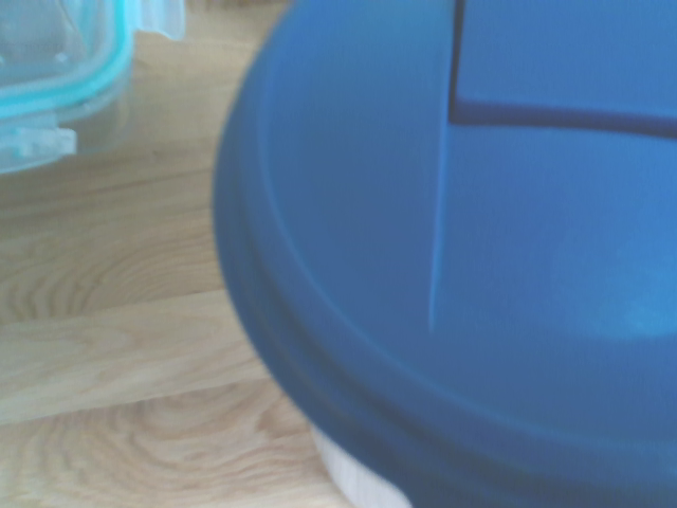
Tell me how far into the scene the clip-lock container near 58,94 sits, measured from the camera. Reply in plain English. Not visible? Then just say "NOT_FOUND".
=> The depth of the clip-lock container near 58,94 is 31.1 cm.
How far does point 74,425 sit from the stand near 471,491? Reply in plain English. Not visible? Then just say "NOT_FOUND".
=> NOT_FOUND
i need the depth for point 158,15
Reply in plain English.
=> From the viewpoint of this photo, point 158,15 is 35.2 cm away.
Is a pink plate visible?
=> no
From this vantage point, how far off is point 180,24? Reply in plain English.
=> The depth of point 180,24 is 36.3 cm.
